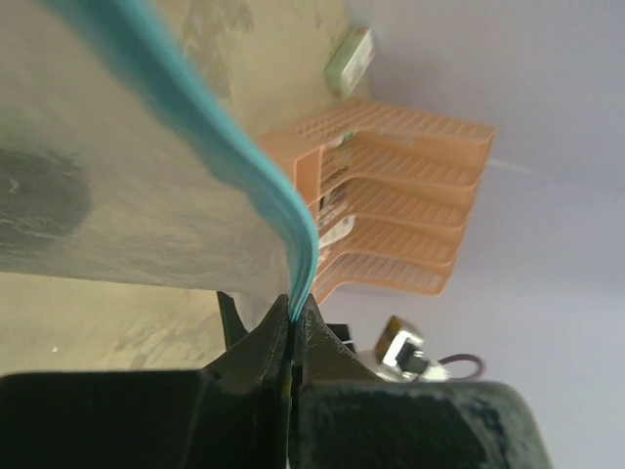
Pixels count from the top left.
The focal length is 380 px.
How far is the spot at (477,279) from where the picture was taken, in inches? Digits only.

31.8

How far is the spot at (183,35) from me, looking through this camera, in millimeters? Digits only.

381

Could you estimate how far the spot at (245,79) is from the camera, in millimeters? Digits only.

481

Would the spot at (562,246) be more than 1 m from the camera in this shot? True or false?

False

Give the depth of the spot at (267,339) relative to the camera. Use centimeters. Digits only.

9.7

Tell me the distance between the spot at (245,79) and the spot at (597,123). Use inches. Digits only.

22.8

